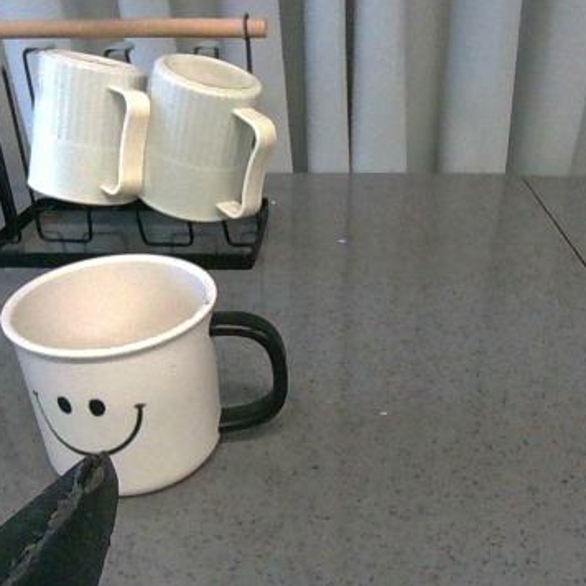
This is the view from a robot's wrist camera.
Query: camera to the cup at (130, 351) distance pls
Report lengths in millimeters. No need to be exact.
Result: roughly 266 millimetres
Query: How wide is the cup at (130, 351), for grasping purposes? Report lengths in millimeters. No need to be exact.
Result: roughly 112 millimetres
